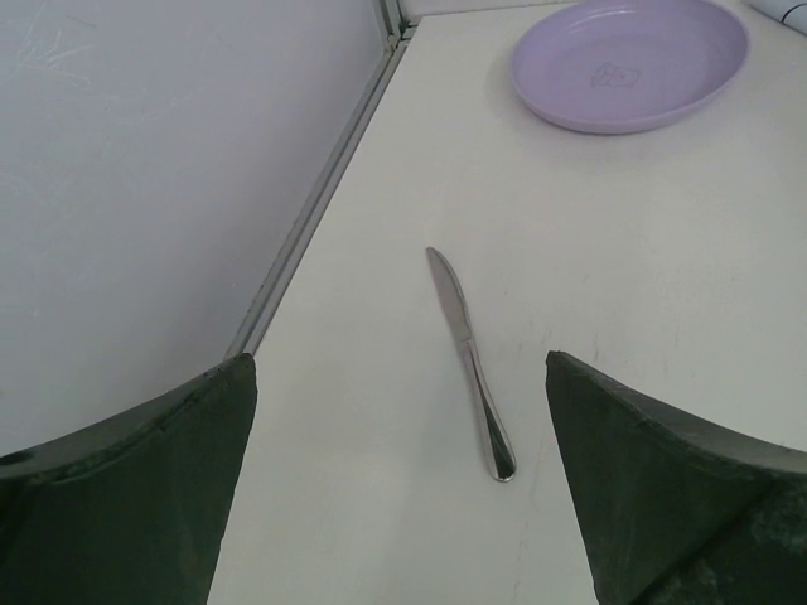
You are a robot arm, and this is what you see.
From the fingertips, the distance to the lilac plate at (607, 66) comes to 44.3 centimetres.
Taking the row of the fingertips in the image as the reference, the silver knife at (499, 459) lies below it.
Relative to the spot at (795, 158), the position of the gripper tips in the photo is lower.
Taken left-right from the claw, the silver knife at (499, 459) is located 5.8 centimetres right.
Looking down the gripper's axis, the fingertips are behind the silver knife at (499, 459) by 3.4 centimetres.
